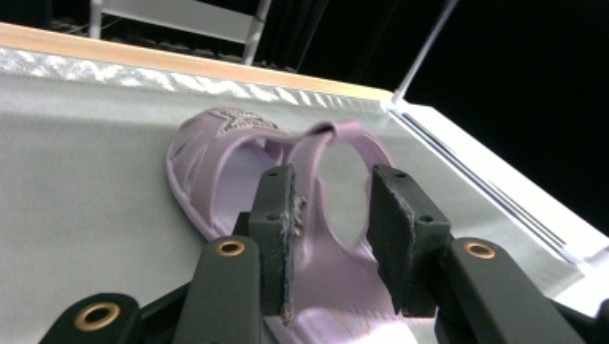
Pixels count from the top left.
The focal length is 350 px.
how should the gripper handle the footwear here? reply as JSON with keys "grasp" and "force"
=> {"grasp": "close the jaws on a strap or the raised back part", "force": "gentle, it looks flexible and could deform"}
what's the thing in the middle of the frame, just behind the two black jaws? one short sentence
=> It's a light purple sandal with an open, strappy design.
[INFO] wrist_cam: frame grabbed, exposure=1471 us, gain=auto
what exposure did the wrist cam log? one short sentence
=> The logged exposure was 1471 us.
For this image, determine the depth of the point at [376, 35]. Use cm. Round it. Leave out the unit.
=> 151
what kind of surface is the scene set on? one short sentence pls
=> It's a flat, smooth grey surface with a wood-coloured edge at the back.
